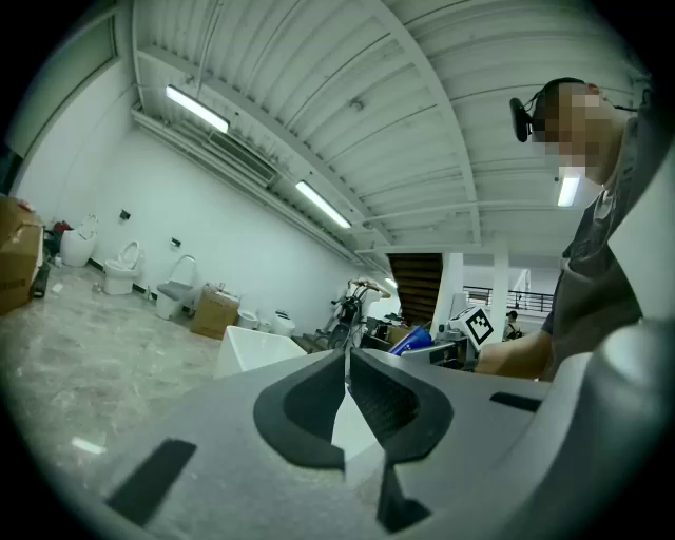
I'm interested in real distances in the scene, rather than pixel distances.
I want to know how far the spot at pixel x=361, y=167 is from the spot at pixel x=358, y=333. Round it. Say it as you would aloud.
two hundred thirty-seven centimetres
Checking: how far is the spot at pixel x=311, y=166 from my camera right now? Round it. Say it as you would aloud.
one hundred ninety-nine centimetres
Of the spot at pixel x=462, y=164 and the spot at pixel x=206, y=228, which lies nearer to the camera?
the spot at pixel x=462, y=164
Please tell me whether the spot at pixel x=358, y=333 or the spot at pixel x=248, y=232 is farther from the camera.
the spot at pixel x=248, y=232
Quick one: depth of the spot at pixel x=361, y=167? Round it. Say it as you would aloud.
one hundred ninety-eight centimetres
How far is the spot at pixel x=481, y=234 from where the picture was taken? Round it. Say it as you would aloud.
two hundred fifteen centimetres
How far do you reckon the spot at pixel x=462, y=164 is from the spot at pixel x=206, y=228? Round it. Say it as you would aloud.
three hundred ninety-four centimetres
